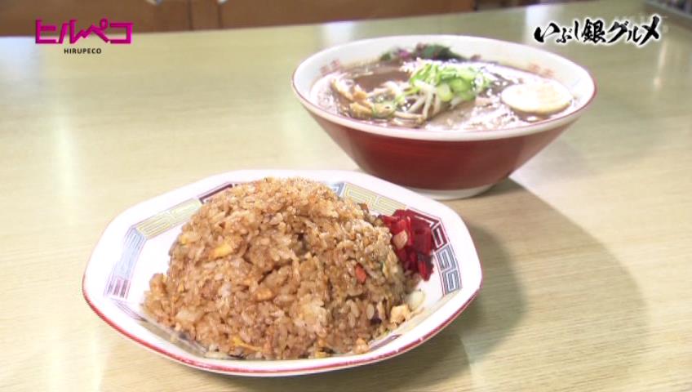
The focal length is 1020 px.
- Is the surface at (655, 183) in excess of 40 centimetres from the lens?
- yes
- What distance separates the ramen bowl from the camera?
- Along the camera's viewing axis, the ramen bowl is 69.7 centimetres out.
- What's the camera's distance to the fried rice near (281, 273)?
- The camera is separated from the fried rice near (281, 273) by 57.9 centimetres.
